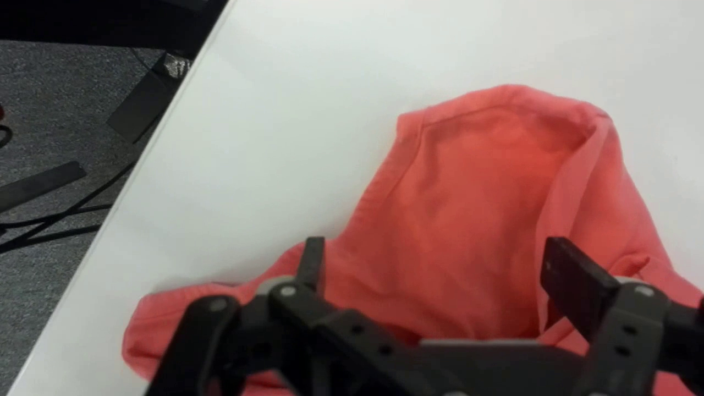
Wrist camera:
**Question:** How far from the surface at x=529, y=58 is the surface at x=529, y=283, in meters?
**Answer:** Around 0.12 meters.

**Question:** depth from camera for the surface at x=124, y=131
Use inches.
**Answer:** Around 36 inches.

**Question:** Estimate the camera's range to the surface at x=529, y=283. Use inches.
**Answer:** Around 9 inches.

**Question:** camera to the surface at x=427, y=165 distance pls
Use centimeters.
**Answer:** Around 21 centimeters.

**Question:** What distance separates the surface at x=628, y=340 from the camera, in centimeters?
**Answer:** Around 9 centimeters.

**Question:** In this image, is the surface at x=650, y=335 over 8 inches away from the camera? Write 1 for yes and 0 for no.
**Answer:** 0

